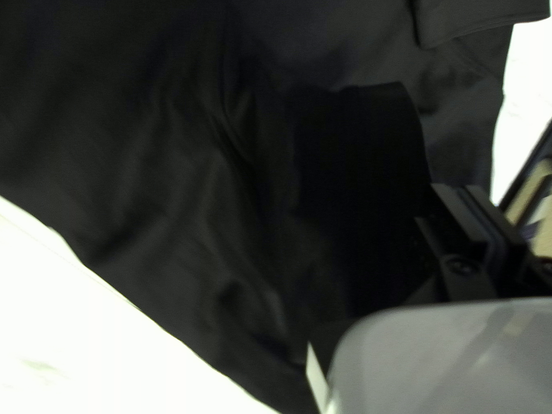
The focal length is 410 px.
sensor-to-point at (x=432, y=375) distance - 6.5 cm.
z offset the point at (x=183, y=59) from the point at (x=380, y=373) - 15.2 cm.
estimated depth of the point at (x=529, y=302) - 7.7 cm.
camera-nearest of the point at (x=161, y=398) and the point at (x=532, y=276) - The point at (x=532, y=276).
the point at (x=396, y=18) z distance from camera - 29.4 cm.
